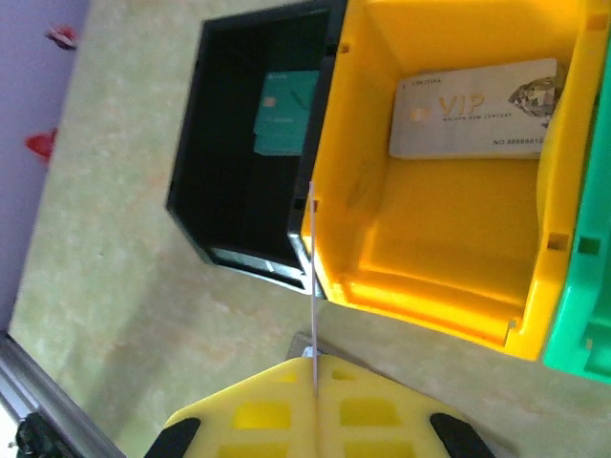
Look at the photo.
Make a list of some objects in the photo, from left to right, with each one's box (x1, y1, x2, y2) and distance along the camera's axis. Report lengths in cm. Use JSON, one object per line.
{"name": "red object", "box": [25, 128, 57, 164], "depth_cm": 59.7}
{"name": "red object", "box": [45, 26, 77, 51], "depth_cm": 58.8}
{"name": "black plastic bin", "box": [167, 0, 346, 292], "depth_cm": 31.7}
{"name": "teal card", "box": [254, 71, 319, 138], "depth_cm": 30.3}
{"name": "yellow plastic bin", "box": [313, 0, 609, 360], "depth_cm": 22.4}
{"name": "silver VIP card", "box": [390, 59, 559, 159], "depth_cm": 21.7}
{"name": "green plastic bin", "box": [544, 48, 611, 384], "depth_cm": 15.6}

